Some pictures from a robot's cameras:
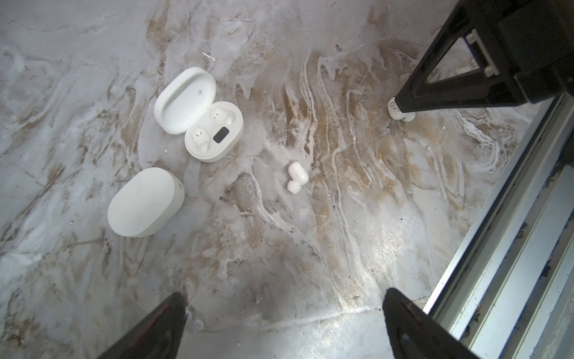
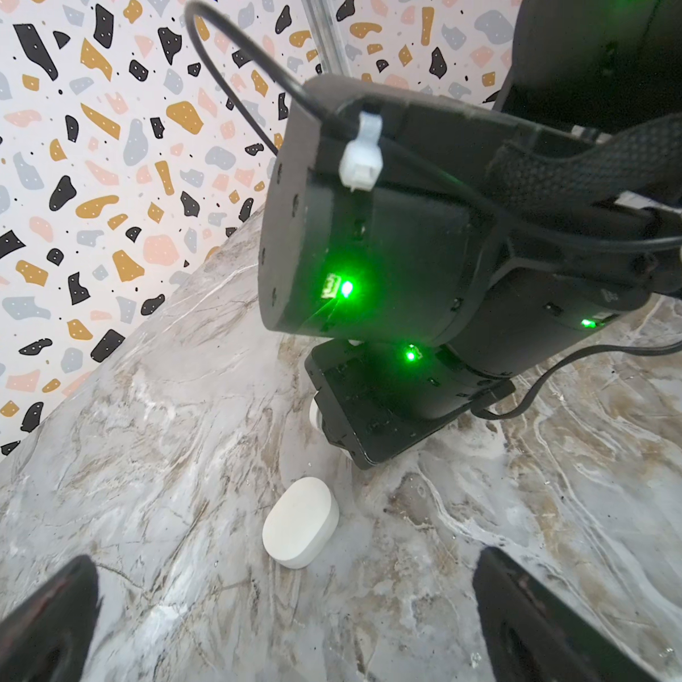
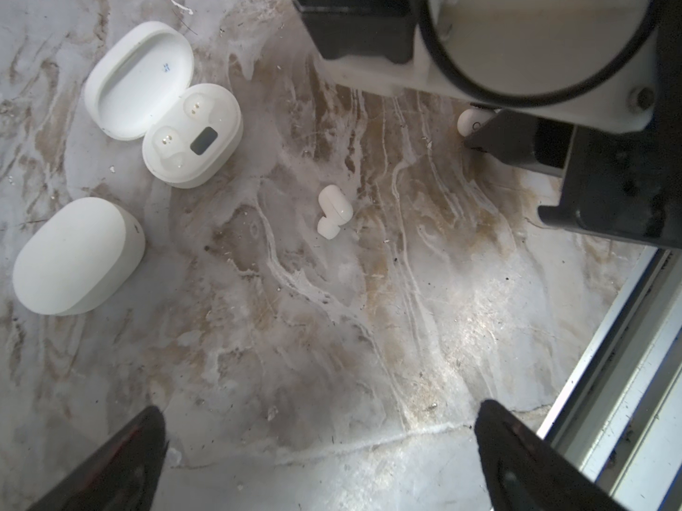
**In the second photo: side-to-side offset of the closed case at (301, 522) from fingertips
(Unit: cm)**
Right by 1.4 cm

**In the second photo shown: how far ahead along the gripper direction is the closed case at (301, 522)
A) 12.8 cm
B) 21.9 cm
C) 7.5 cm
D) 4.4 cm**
A

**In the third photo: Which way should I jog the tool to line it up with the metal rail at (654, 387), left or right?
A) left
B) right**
B

